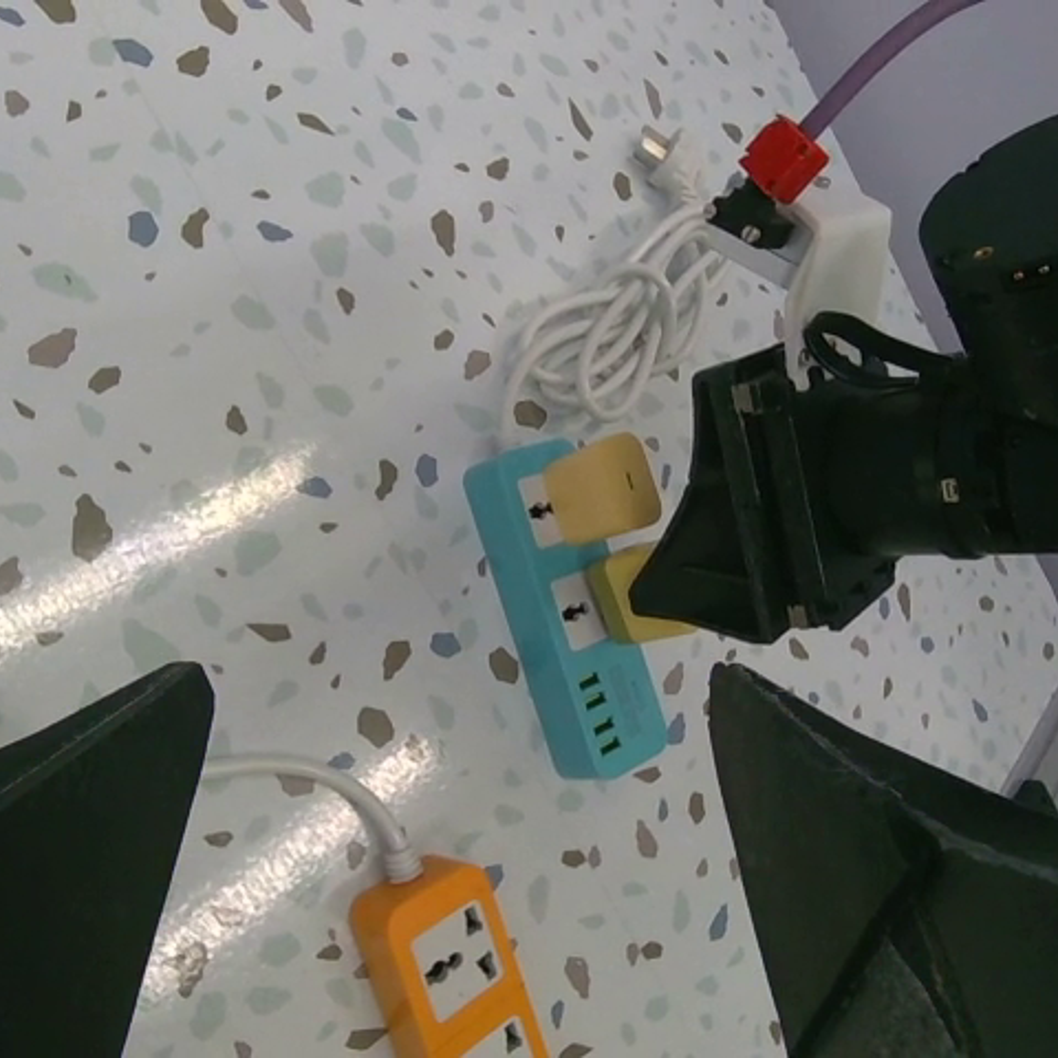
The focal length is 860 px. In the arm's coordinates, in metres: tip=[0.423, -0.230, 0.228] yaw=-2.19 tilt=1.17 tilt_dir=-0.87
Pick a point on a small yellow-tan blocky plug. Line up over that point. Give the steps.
Small yellow-tan blocky plug: at (600, 486)
Where the gripper would land: (186, 722)
Offset right in the picture ≈ 0.150 m
Offset up in the picture ≈ 0.102 m
Picture right, in the arm's axes = (cos(yaw), sin(yaw)) = (cos(-2.19), sin(-2.19)) = (-0.580, -0.814)
Picture up, in the arm's axes = (-sin(yaw), cos(yaw)) = (0.814, -0.580)
Move = offset right · picture right + offset up · picture up = 0.150 · (-0.580, -0.814) + 0.102 · (0.814, -0.580) = (-0.004, -0.181) m
Goal = tip + move = (0.423, -0.230) + (-0.004, -0.181) = (0.419, -0.411) m
Distance to move = √((-0.004)² + (-0.181)²) = 0.181 m
Lined up before the move (within 0.02 m)? 0.181 ≥ 0.02, so no
